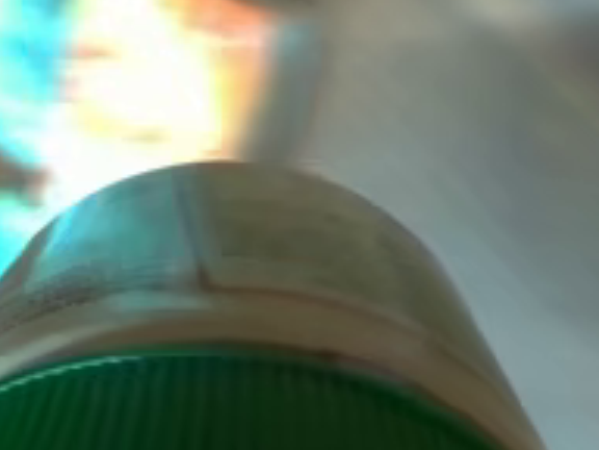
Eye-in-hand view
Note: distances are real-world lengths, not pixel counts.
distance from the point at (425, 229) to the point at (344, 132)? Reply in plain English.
Straight-line distance, the point at (425, 229) to the point at (344, 132): 3.1 cm.
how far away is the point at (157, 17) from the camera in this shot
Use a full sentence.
From the lens, the point at (157, 17) is about 24.2 cm away.
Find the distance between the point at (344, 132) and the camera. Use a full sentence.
Seen from the camera, the point at (344, 132) lies at a depth of 25.6 cm.
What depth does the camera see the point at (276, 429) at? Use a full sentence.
From the lens, the point at (276, 429) is about 6.3 cm away.
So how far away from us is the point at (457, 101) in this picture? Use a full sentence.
The z-distance from the camera to the point at (457, 101) is 24.0 cm.
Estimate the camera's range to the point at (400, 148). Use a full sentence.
From where the picture was taken, the point at (400, 148) is about 25.0 cm away.
